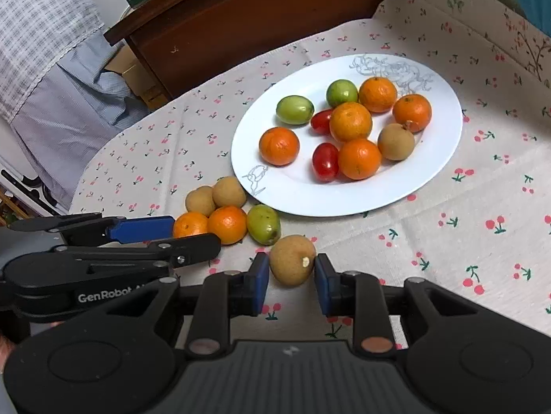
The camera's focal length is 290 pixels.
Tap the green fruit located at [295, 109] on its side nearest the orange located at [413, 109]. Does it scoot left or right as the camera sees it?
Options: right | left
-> left
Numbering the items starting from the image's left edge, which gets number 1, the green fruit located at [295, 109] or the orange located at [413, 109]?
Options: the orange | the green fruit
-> the green fruit
